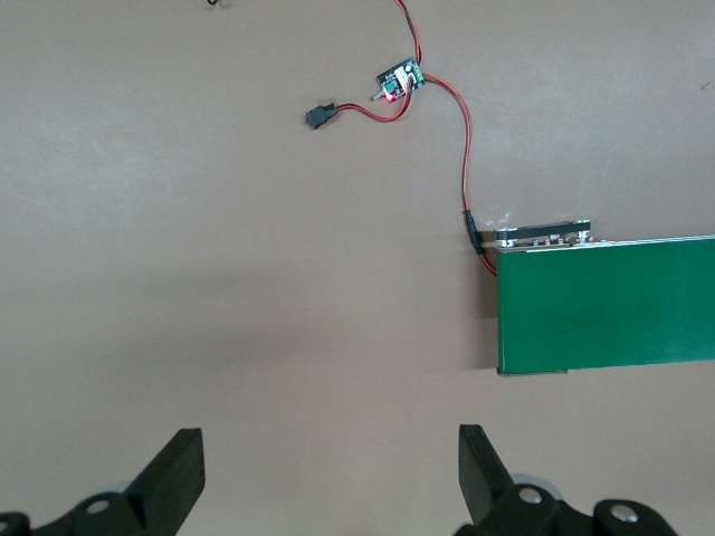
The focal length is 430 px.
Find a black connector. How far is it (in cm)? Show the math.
Pixel: (318, 116)
Edges: (308, 122), (335, 105)
Size in pixels = sqrt((335 - 308)**2 + (122 - 105)**2) = 32 px
Physical size ~ 3.8 cm
Distance = focal length * physical size / size in pixels = 430 * 3.8 / 32 = 51.1 cm
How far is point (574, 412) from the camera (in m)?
0.603
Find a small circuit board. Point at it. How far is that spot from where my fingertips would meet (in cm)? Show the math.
Where the fingertips would meet: at (333, 436), depth ~ 16.4 cm
Small circuit board: at (406, 75), depth ~ 51.4 cm
Forward = object depth - fingertip depth = 51.4 - 16.4 = 35.0 cm
Right of the fingertips ~ 6.4 cm
Down from the fingertips ~ -29.8 cm
Distance = sqrt(forward**2 + right**2 + down**2) = sqrt(35.0**2 + 6.4**2 + (-29.8)**2) = 46.4 cm
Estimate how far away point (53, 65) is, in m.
0.526
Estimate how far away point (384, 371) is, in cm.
59.6
